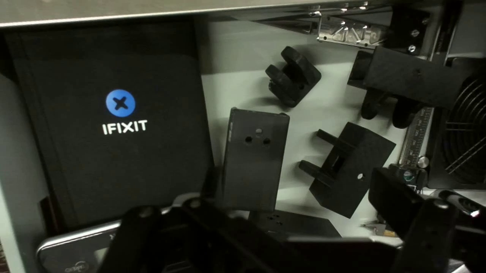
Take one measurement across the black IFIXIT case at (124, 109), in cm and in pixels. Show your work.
Actual span ≈ 13.2 cm
Edge pixels: (34, 132), (202, 90)
Span in the image = sqrt((202 - 34)^2 + (132 - 90)^2) = 173 px
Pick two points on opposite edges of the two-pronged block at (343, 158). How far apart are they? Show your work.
Actual span ≈ 7.7 cm
Edge pixels: (318, 202), (363, 127)
Span in the image = sqrt((363 - 318)^2 + (202 - 127)^2) = 87 px
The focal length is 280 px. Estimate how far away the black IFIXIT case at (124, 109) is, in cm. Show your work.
Depth = focal length * actual span / span in the image = 280 * 13.2 / 173 = 21.4 cm
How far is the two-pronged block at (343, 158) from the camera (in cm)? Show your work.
Depth = focal length * actual span / span in the image = 280 * 7.7 / 87 = 24.8 cm
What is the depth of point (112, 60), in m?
0.205
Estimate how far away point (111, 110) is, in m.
0.216
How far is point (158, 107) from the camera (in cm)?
22.2
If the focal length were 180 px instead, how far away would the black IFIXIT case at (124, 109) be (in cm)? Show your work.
Depth = focal length * actual span / span in the image = 180 * 13.2 / 173 = 13.7 cm
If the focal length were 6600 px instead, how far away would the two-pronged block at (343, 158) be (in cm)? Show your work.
Depth = focal length * actual span / span in the image = 6600 * 7.7 / 87 = 584.1 cm
